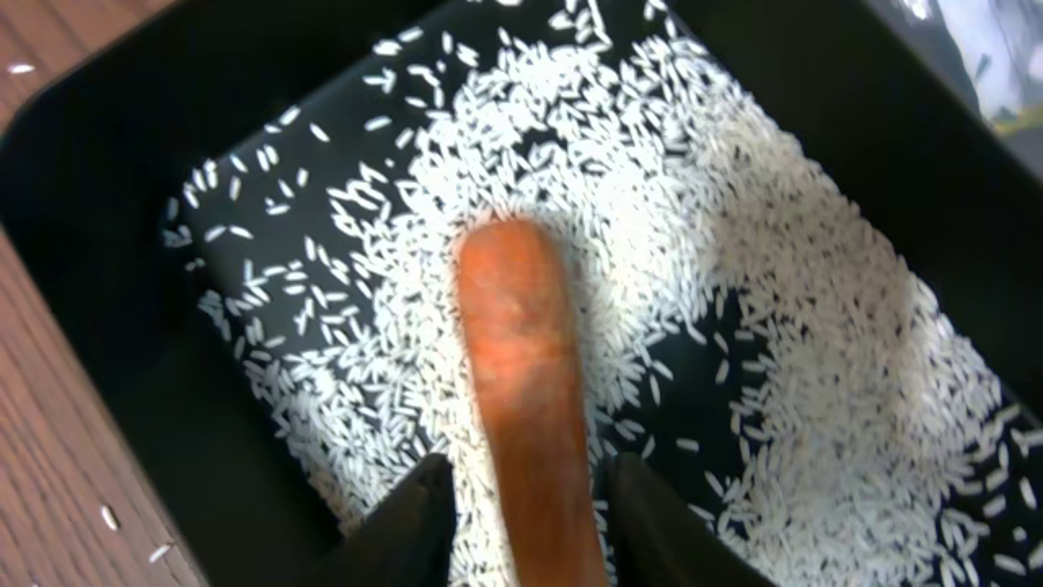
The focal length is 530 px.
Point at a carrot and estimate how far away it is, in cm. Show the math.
Position in the image: (512, 287)
Endpoints: (480, 416), (580, 399)
Apparent span = √((580 - 480)² + (416 - 399)²) = 101 px
Actual span ≈ 2.4 cm
Distance from the camera = focal length × actual span / apparent span = 530 × 2.4 / 101 = 12.6 cm
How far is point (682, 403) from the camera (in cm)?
14.2
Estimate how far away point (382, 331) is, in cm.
14.9
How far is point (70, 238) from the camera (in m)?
0.130
